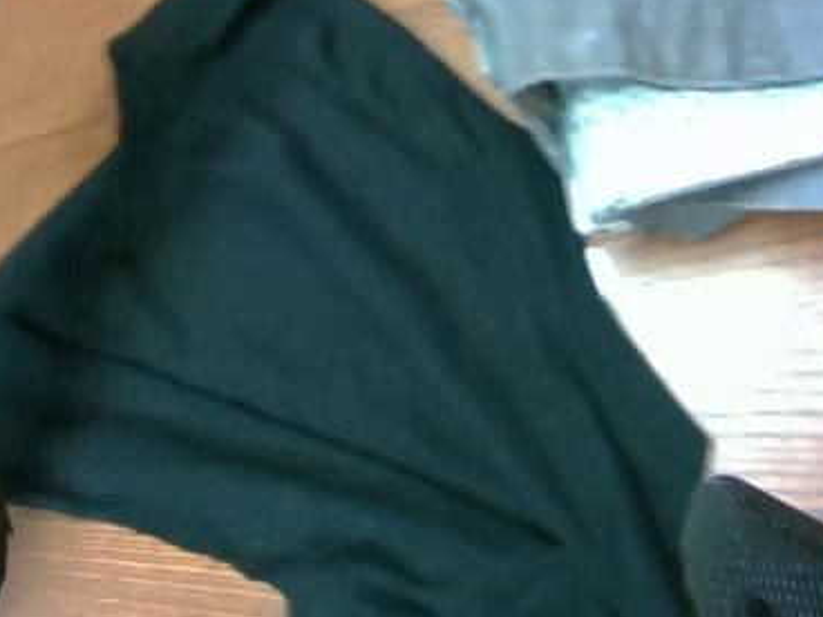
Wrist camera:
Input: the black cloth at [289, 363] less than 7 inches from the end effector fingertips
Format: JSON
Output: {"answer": false}
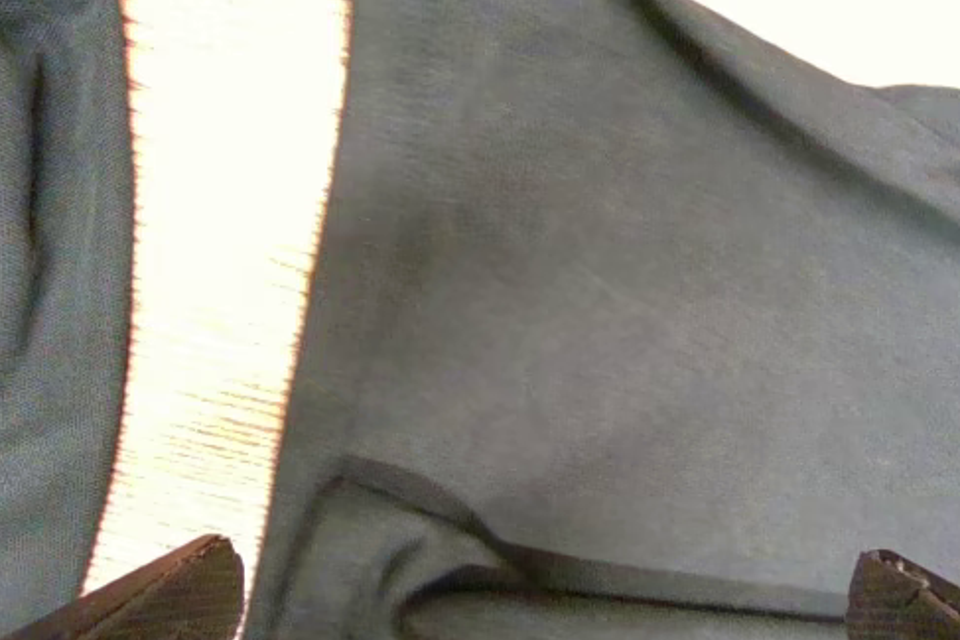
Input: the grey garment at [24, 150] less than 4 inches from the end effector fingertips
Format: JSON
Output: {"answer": false}
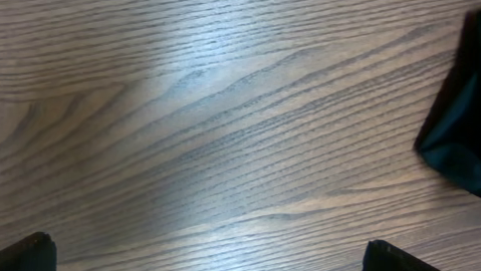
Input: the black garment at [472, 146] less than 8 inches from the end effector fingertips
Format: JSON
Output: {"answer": false}
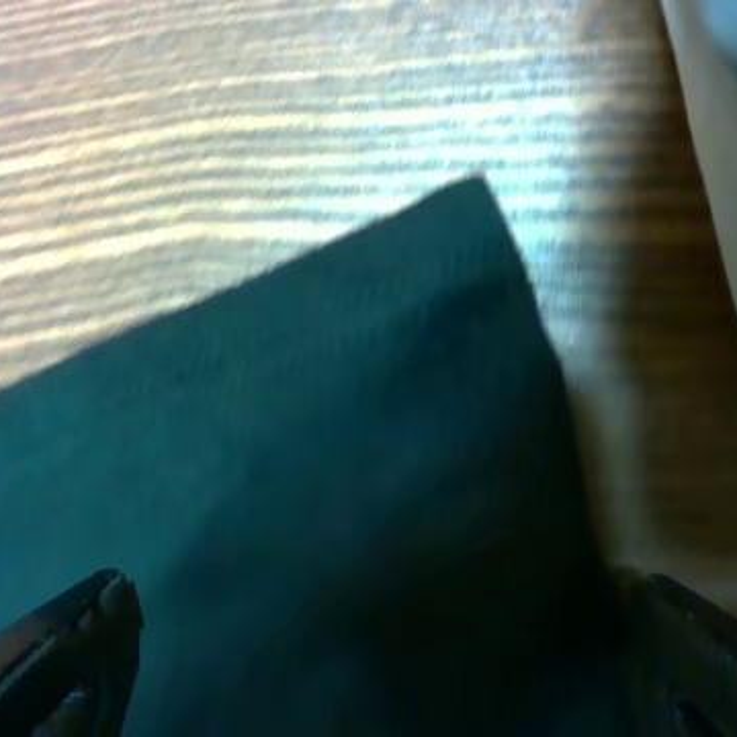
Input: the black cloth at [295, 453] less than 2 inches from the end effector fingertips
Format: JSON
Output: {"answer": true}
